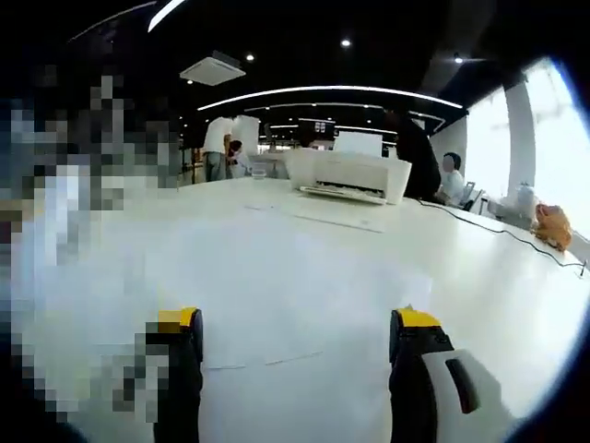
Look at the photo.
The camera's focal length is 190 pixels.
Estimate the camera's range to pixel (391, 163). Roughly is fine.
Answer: 507 millimeters
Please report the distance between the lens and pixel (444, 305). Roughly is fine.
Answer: 130 millimeters
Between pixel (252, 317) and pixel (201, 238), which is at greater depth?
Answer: pixel (201, 238)
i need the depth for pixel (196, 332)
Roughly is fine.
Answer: 80 millimeters
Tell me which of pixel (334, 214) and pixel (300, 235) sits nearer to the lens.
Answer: pixel (300, 235)
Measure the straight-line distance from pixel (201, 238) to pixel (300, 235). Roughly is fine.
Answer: 144 millimeters
